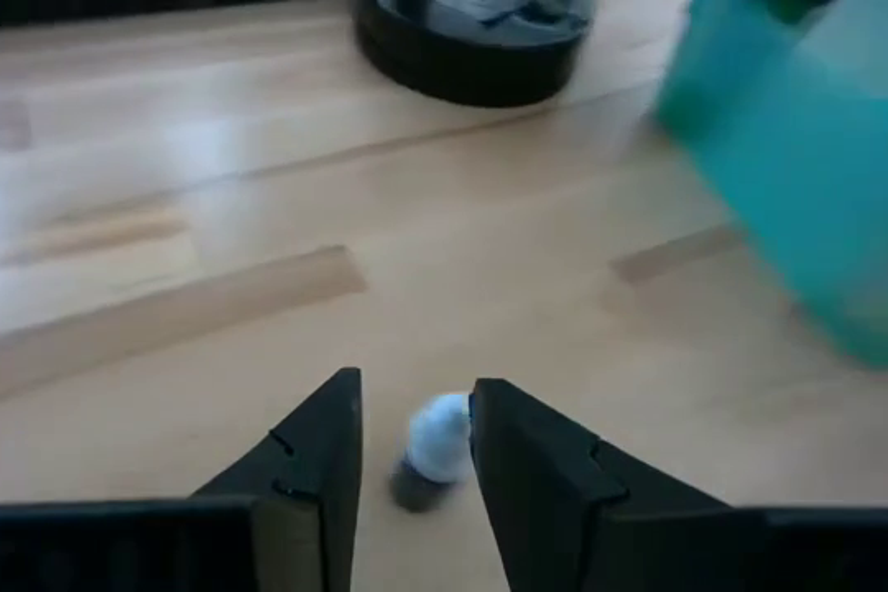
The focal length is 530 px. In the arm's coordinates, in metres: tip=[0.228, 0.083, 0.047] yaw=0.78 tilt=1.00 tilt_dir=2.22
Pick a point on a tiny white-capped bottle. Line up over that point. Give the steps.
Tiny white-capped bottle: pixel (431, 454)
Where the gripper would land: (374, 477)
Offset right in the image ≈ 0.011 m
Offset up in the image ≈ -0.001 m
Image right, in the arm's axes = (cos(yaw), sin(yaw)) = (cos(0.78), sin(0.78)) = (0.711, 0.703)
Image up, in the arm's axes = (-sin(yaw), cos(yaw)) = (-0.703, 0.711)
Move = offset right × image right + offset up × image up = 0.011 × (0.711, 0.703) + (-0.001) × (-0.703, 0.711) = (0.009, 0.007) m
New position = tip + move = (0.228, 0.083) + (0.009, 0.007) = (0.237, 0.090) m
Distance to move = √(0.009² + 0.007²) = 0.011 m
Lined up before moving (within 0.02 m)? 0.011 < 0.02, so yes
